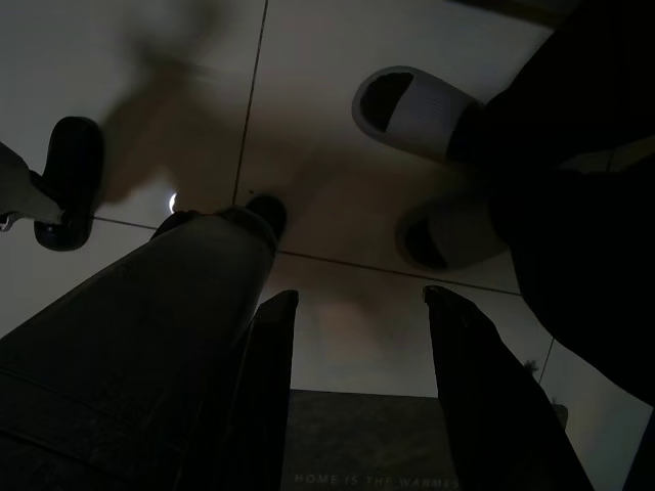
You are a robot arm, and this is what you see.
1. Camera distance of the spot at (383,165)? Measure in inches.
Depth: 23.7 in.
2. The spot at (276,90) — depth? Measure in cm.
The depth is 57.5 cm.
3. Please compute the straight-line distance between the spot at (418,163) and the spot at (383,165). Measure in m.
The distance is about 0.051 m.
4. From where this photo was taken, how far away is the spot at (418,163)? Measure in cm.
About 60.4 cm from the camera.
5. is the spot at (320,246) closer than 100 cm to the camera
yep
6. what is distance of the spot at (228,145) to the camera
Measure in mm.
Estimated at 588 mm.
